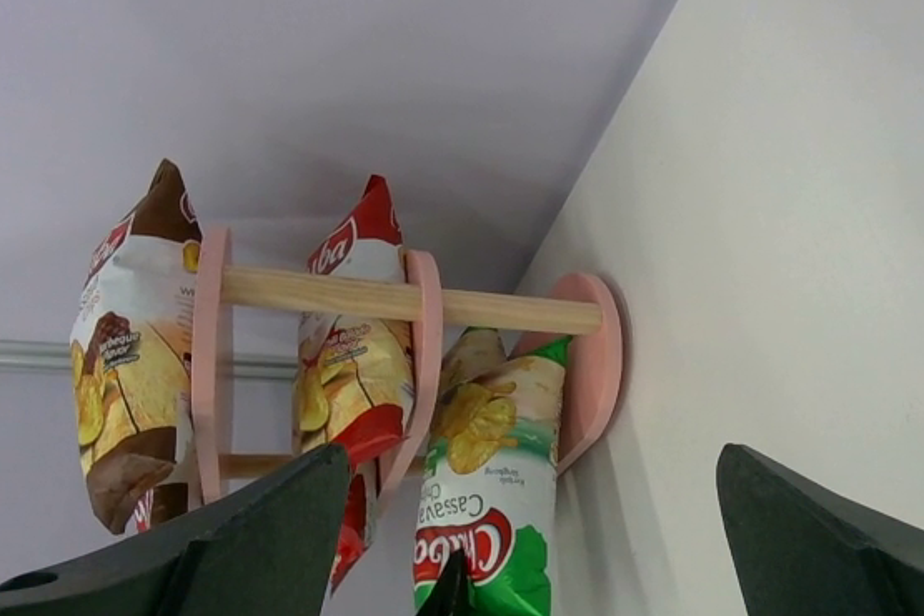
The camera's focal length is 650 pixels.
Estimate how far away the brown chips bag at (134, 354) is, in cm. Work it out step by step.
Real size ≈ 25.8 cm
Opposite edges: (131, 517), (137, 205)
Size in pixels = sqrt((137 - 131)^2 + (517 - 205)^2) = 312 px
Distance from the camera = focal length * real size / size in pixels = 650 * 25.8 / 312 = 53.8 cm
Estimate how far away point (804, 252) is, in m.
0.406
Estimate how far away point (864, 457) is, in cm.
35.7
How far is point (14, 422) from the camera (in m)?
0.823
